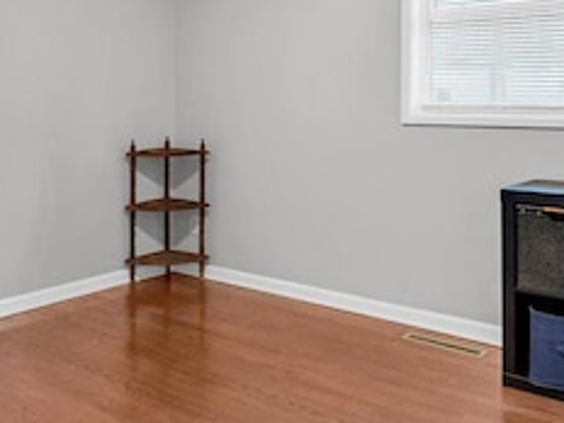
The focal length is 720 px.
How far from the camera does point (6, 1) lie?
394 centimetres

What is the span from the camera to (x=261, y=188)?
4677 mm

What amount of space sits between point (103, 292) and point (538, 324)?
2665mm

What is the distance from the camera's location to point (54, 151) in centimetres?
432

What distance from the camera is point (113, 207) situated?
4.71m

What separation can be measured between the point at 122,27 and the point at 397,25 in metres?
1.84

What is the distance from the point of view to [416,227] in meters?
4.01

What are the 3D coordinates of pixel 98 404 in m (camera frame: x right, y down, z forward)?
(-0.75, 0.76, 3.05)

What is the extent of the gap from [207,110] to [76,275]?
4.49ft

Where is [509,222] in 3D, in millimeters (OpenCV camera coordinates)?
(994, 32, 3228)

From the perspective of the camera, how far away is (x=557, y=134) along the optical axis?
347 cm

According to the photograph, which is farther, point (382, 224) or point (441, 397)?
point (382, 224)

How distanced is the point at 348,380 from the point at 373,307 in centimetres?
95

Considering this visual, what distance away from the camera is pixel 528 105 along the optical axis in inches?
142

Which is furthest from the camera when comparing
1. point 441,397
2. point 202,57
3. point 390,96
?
point 202,57

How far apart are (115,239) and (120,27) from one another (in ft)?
4.54

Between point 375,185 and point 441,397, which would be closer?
point 441,397

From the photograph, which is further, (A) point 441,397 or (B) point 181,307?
(B) point 181,307

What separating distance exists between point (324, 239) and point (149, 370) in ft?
4.68

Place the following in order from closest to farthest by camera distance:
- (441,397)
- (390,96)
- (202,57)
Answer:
1. (441,397)
2. (390,96)
3. (202,57)

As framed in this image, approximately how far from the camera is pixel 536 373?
320 centimetres

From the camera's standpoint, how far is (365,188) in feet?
13.8

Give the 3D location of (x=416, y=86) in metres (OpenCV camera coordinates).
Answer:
(0.74, -0.70, 3.92)
